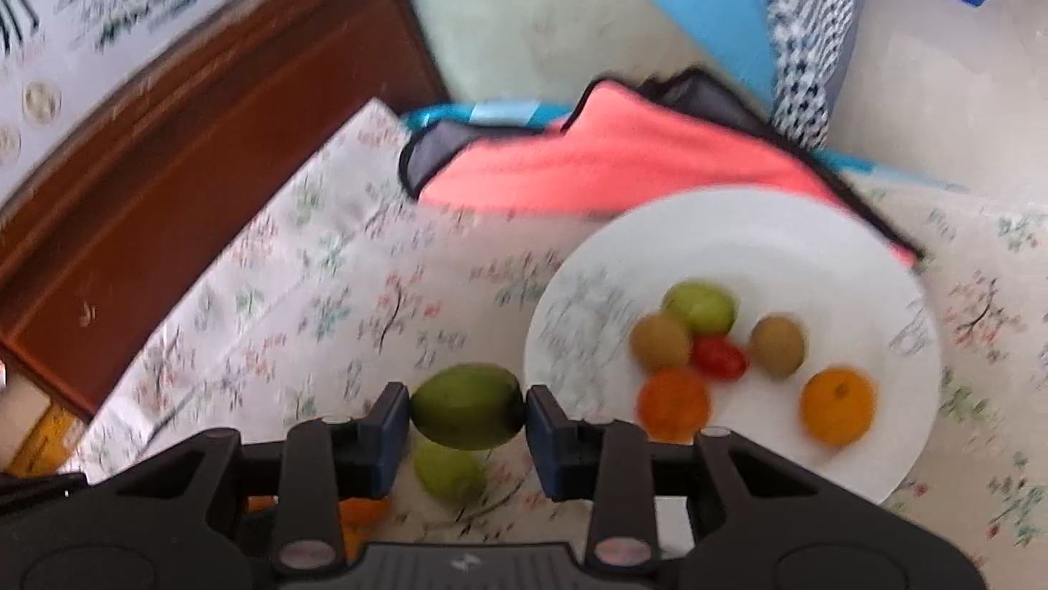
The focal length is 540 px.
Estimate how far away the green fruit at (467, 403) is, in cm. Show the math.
Physical span ≈ 2.3 cm
Opposite edges: (467, 364), (467, 449)
Apparent span = 449 − 364 = 85 px
Depth = focal length × physical span / apparent span = 540 × 2.3 / 85 = 14.6 cm
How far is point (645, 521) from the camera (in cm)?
6.3
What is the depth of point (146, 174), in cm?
32.9
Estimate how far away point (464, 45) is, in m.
0.471
